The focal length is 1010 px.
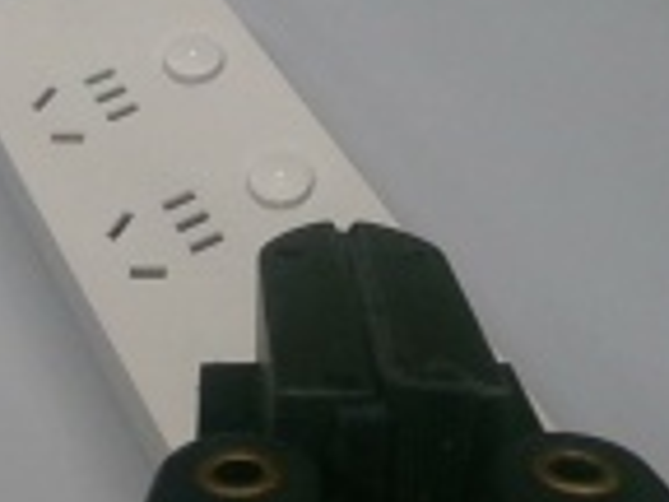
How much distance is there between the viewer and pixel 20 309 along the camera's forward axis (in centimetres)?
23.7

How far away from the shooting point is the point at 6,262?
0.244 m

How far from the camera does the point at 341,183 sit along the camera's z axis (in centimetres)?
22.8

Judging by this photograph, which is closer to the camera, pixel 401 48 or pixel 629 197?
pixel 629 197

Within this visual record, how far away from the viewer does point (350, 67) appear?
0.290 meters

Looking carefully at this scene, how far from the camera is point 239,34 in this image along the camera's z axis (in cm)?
25.0

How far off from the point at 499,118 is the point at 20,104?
5.11 inches

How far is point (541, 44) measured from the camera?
30.2 cm

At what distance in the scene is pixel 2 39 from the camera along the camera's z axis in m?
0.243

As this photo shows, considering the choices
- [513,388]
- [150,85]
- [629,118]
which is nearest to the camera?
[513,388]

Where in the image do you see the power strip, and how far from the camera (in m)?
(146, 141), 0.230 m

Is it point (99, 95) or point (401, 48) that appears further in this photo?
point (401, 48)

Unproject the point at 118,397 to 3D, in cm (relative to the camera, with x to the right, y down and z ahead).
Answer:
(-5.0, 3.3, 22.8)

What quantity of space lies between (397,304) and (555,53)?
0.230 m

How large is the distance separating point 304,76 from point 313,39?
0.015m

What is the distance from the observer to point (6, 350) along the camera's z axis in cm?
23.1

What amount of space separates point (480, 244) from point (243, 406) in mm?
183

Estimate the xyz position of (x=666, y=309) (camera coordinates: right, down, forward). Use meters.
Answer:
(0.080, 0.014, 0.255)
